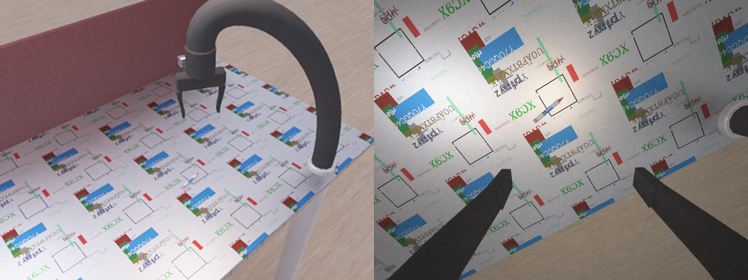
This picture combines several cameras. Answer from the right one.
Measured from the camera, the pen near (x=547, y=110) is three hundred eighty-nine millimetres away.
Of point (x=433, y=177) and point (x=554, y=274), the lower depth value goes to point (x=433, y=177).
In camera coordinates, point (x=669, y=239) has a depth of one thousand five hundred fifteen millimetres.
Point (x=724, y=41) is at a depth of three hundred seventy-three millimetres.
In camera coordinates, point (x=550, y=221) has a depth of four hundred eighty-six millimetres.
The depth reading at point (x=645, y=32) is three hundred sixty-two millimetres.
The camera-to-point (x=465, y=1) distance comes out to three hundred thirty-four millimetres.
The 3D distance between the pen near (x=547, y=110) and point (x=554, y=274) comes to one thousand seven hundred forty millimetres.
